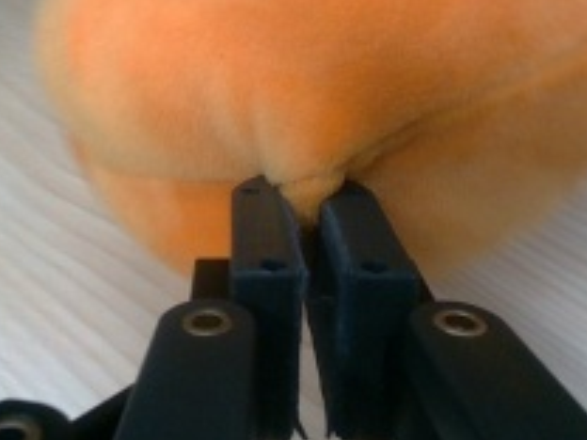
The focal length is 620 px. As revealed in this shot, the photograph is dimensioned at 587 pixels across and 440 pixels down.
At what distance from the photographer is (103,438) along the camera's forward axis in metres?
0.064

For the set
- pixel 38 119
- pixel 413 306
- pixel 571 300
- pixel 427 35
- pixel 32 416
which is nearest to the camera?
pixel 32 416

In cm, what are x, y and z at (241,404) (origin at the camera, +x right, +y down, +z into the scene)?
(-0.5, 1.8, 6.0)

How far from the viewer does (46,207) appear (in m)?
0.190

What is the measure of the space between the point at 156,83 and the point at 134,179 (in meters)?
0.027

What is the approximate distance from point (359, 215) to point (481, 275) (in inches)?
3.46

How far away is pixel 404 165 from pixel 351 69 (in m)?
0.026

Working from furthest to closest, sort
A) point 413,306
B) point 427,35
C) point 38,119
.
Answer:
1. point 38,119
2. point 427,35
3. point 413,306

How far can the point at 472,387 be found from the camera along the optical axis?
64 mm

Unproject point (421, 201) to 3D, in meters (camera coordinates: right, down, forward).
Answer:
(0.030, -0.005, 0.150)

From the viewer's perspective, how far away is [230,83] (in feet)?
0.451

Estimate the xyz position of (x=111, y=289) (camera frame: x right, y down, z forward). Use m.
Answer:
(-0.054, 0.020, 0.178)

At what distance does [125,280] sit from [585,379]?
125 millimetres

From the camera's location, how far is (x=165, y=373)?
0.064 meters

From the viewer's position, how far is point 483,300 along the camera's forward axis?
17.0 centimetres

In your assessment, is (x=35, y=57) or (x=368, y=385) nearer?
(x=368, y=385)

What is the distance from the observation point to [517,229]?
17.5cm

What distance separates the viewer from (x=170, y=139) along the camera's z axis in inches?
5.66

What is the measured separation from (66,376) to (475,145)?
0.411ft

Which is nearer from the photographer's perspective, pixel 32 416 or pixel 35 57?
pixel 32 416

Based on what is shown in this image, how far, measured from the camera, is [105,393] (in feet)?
0.544
